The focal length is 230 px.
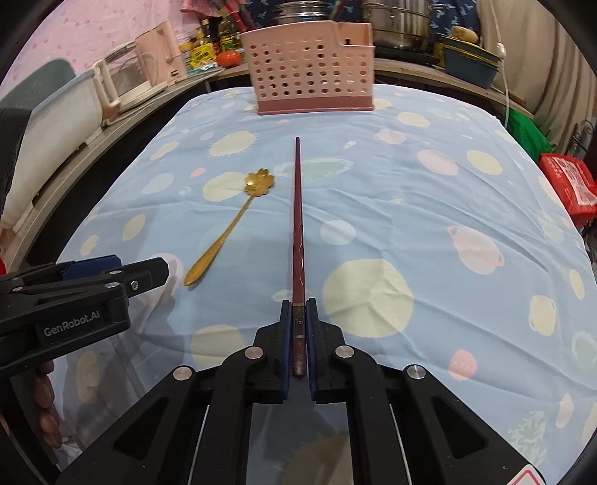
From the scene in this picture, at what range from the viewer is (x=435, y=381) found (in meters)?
0.056

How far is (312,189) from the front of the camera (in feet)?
0.619

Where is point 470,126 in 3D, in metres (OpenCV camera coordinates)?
(0.278, -0.203, 0.259)

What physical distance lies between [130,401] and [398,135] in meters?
0.360

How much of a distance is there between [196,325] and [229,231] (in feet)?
0.248

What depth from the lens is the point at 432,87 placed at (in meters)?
0.528

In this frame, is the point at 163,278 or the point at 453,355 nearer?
the point at 453,355

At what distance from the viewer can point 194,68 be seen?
65.4 cm

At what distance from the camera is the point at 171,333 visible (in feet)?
0.414

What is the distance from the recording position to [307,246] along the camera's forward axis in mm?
155

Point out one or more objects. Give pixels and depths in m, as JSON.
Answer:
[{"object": "pink perforated basket", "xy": [313, 75], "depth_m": 0.258}, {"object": "dark red chopstick", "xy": [297, 209], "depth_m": 0.172}, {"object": "gold flower-bowled spoon", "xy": [228, 231], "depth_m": 0.172}]

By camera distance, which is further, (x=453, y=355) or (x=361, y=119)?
(x=361, y=119)

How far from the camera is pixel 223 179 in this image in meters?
0.217

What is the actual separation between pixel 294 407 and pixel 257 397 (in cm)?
4.6

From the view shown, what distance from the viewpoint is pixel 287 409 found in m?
0.096

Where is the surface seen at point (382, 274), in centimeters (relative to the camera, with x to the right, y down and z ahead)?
(5.0, 1.4, 13.5)

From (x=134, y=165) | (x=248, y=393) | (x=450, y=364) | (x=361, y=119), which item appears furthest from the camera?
(x=134, y=165)

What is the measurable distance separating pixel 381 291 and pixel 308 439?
0.092 metres
